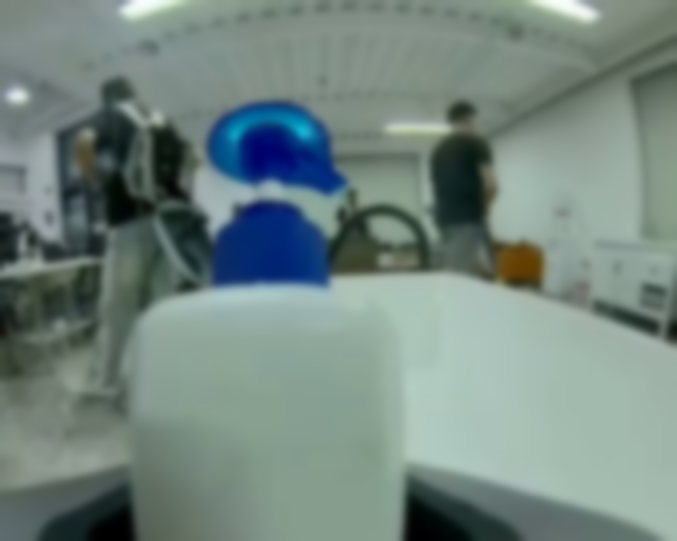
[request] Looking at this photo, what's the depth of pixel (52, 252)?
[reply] 8.4 feet.
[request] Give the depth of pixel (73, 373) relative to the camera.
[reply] 4.6 feet.
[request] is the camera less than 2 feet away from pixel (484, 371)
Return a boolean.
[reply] False
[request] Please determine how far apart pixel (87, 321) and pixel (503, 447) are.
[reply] 9.7 feet.
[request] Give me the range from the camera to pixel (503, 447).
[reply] 2.6 feet.
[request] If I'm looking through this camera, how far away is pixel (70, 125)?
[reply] 19.3 feet.
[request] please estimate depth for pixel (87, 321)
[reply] 6.3 feet.
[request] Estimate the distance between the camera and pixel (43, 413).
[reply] 3.0 feet.
